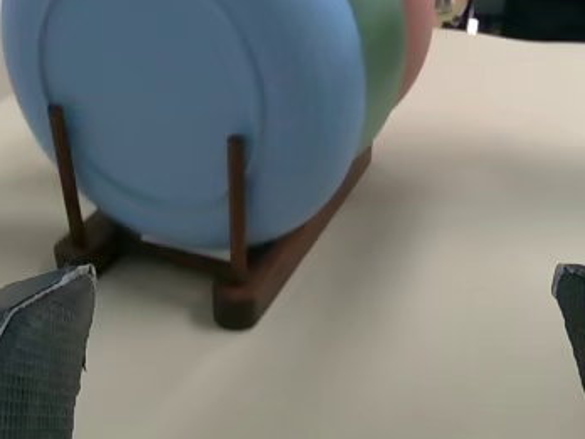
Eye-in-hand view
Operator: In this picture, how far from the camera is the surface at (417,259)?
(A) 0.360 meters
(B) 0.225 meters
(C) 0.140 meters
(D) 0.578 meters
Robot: A
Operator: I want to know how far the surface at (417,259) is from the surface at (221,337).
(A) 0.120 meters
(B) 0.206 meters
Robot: A
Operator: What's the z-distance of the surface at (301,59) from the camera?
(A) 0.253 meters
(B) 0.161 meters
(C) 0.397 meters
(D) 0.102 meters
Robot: A
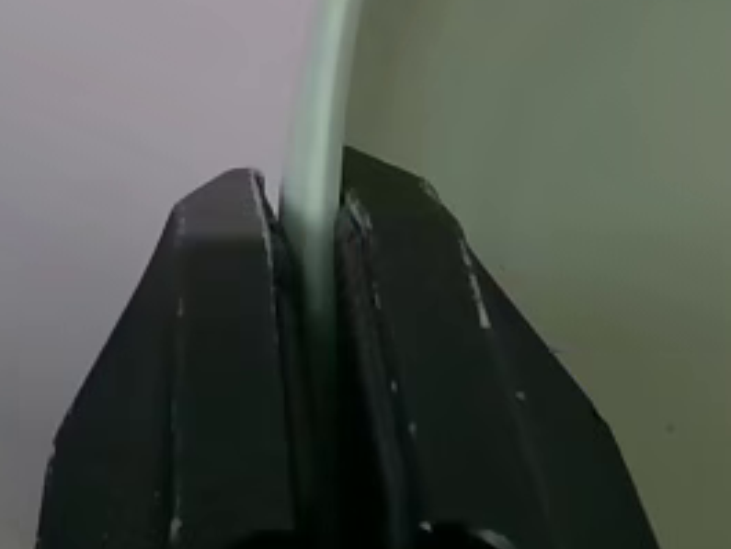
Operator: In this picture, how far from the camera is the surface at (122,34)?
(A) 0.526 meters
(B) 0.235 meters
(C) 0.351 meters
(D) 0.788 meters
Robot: D
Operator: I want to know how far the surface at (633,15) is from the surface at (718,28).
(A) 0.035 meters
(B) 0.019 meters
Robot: B
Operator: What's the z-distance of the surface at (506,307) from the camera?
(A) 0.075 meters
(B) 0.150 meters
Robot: A
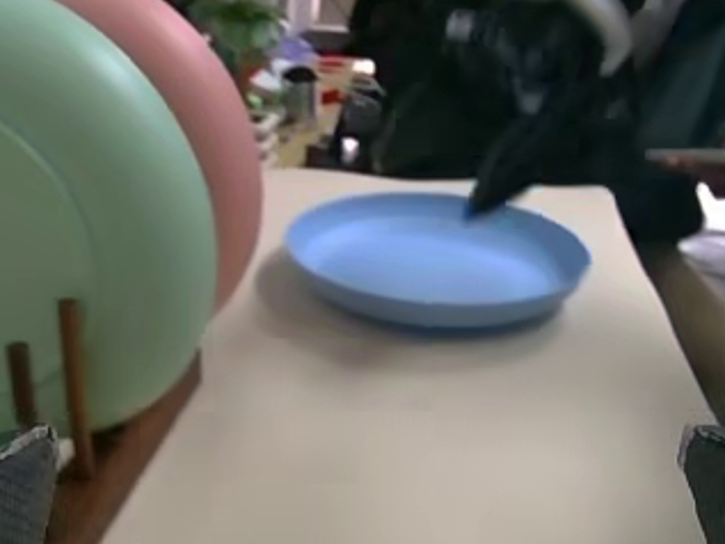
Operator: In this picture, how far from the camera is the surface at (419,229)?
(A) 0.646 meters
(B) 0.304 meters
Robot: A
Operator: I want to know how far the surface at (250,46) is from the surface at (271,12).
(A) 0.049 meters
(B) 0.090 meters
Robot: A
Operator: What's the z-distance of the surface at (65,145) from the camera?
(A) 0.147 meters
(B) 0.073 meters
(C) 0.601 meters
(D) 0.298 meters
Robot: D
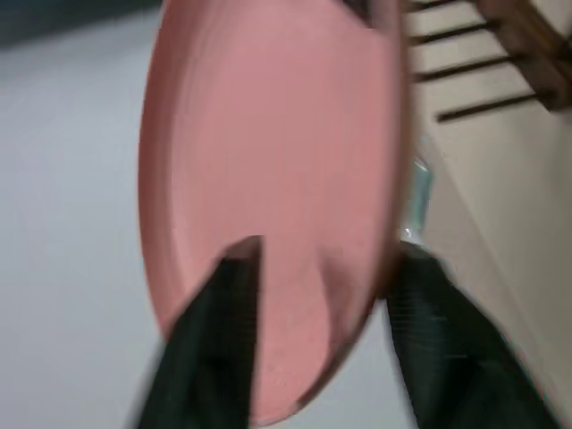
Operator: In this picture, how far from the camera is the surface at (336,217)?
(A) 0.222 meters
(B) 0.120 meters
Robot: B
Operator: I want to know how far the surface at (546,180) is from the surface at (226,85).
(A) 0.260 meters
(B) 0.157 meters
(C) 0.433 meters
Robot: A
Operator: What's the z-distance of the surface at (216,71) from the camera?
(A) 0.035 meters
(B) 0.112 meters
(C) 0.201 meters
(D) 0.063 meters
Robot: C
